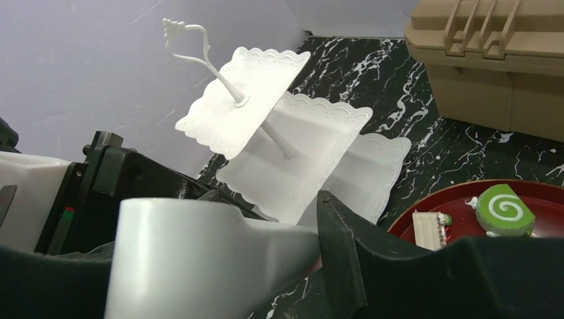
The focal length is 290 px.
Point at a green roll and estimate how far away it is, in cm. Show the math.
Position in the image: (504, 215)
Edge pixels: (486, 231), (521, 200)
Size in the image = √((521 - 486)² + (231 - 200)²) = 47 px
True size ≈ 5.3 cm
Distance = focal length · true size / size in the image = 290 · 5.3 / 47 = 32.7 cm
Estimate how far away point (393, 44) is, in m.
0.651
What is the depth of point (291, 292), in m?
0.460
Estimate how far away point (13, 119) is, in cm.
53.8
